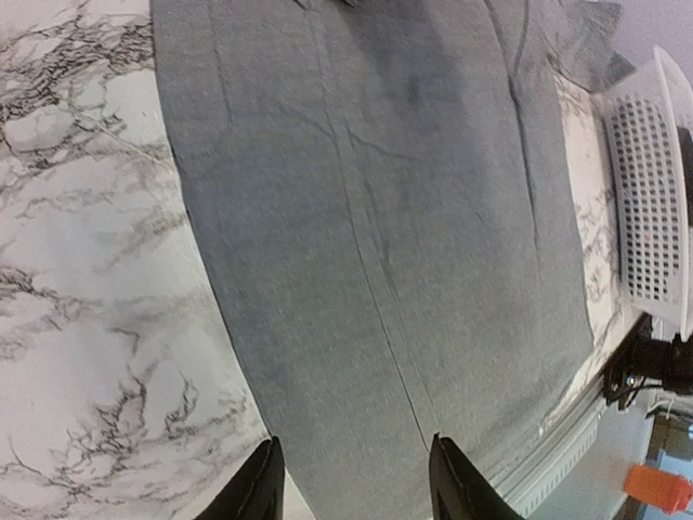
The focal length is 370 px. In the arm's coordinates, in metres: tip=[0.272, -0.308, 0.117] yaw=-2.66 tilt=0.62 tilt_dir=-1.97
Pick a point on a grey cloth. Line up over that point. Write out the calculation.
Grey cloth: at (369, 152)
Spot straight below the gripper: (262, 362)
Offset right in the picture: about 0.065 m
Offset up in the picture: about 0.114 m
Picture right, in the arm's axes = (cos(yaw), sin(yaw)) = (cos(-2.66), sin(-2.66)) = (-0.886, -0.463)
Picture up, in the arm's axes = (-sin(yaw), cos(yaw)) = (0.463, -0.886)
Move = offset right * picture right + offset up * picture up = 0.065 * (-0.886, -0.463) + 0.114 * (0.463, -0.886) = (-0.005, -0.131) m
Target = tip + move = (0.272, -0.308) + (-0.005, -0.131) = (0.267, -0.439) m
Distance to move = sqrt((-0.005)^2 + (-0.131)^2) = 0.131 m
Lined up before the move (within 0.02 m)? 0.131 >= 0.02, so no
